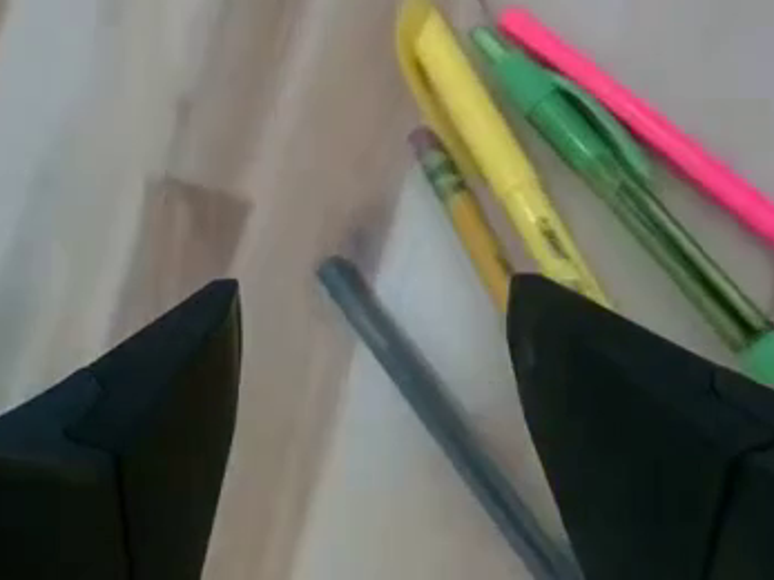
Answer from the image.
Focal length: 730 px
Prompt: Fingertips to the slim grey pen, what's the distance? Use a full sentence.
Response: From the fingertips, the distance to the slim grey pen comes to 3 inches.

Prompt: how much do we translate the arm in the plane perpendicular to the gripper's axis to target the yellow marker at (456,108)
Use a full sentence.
Response: Getting the TCP in line with the yellow marker at (456,108) takes 1 inch right and 0 inches up.

Prompt: Guess how far the yellow marker at (456,108) is from the lens. Use a full sentence.
Response: The camera depth at the yellow marker at (456,108) is 7 inches.

